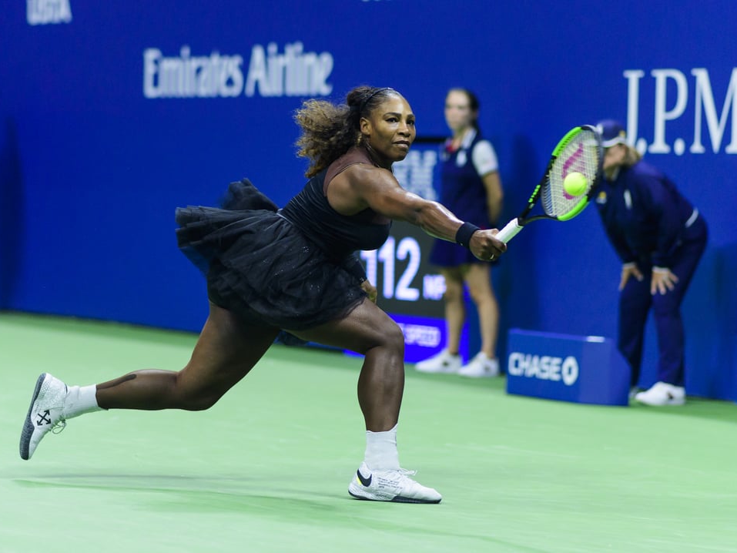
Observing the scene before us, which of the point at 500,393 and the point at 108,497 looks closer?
the point at 108,497

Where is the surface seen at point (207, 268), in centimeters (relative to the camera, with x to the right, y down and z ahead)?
(-68, -3, 1122)

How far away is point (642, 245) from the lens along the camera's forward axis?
17.2 metres

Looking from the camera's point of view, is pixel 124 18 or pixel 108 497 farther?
pixel 124 18

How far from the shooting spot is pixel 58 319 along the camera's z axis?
89.0 feet

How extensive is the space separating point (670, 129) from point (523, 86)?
6.59 ft

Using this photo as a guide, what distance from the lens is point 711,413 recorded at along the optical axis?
16450 millimetres

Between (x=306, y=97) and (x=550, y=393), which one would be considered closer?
(x=550, y=393)

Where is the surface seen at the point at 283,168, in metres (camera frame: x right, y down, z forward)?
(-0.73, -0.93, 23.03)

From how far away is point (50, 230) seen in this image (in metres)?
27.7

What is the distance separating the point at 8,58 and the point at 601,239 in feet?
37.3

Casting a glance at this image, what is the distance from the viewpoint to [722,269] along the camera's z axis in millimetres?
17497

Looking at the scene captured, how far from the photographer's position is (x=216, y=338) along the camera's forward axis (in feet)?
35.2

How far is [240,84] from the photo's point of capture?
2377cm

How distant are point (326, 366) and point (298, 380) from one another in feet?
5.72

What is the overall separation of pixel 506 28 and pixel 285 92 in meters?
3.56

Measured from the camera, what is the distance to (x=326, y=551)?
879 centimetres

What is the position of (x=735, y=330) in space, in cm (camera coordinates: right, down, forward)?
(239, 35, 1734)

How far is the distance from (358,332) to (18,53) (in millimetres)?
18349

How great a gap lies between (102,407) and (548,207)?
2.07 meters

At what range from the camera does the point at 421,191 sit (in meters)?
20.7

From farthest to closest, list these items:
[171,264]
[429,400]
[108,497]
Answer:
[171,264]
[429,400]
[108,497]

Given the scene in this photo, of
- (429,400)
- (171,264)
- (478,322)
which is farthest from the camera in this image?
(171,264)
